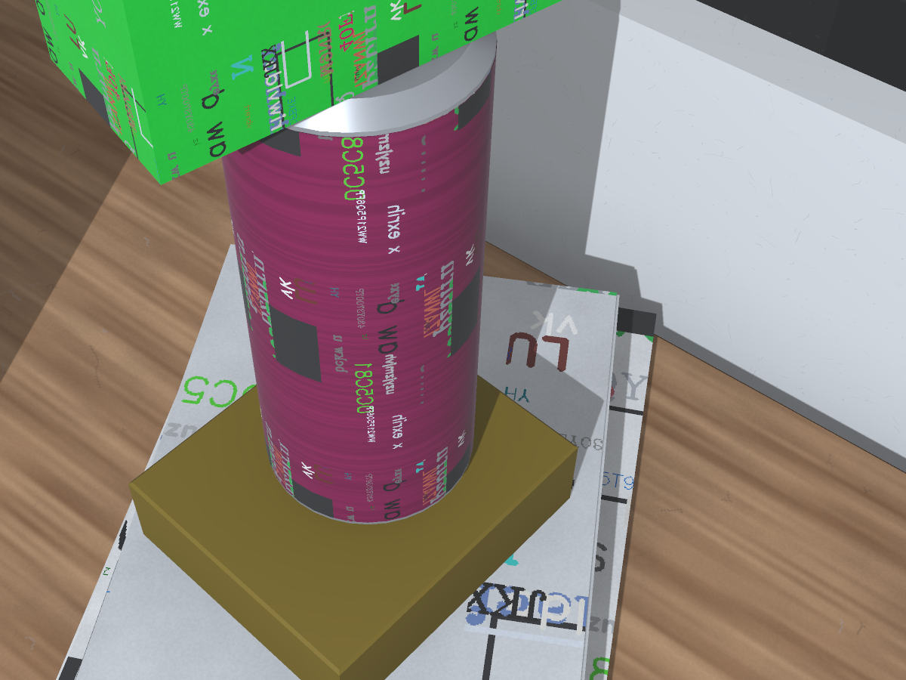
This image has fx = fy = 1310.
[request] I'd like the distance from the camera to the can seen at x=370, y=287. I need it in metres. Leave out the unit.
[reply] 0.252
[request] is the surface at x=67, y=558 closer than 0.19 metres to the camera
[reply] No.
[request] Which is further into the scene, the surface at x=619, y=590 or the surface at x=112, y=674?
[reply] surface at x=619, y=590
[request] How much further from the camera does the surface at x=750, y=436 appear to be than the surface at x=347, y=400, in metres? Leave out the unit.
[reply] 0.137
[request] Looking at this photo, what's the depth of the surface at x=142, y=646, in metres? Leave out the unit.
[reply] 0.330
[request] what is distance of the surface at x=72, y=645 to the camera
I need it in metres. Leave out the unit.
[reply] 0.357
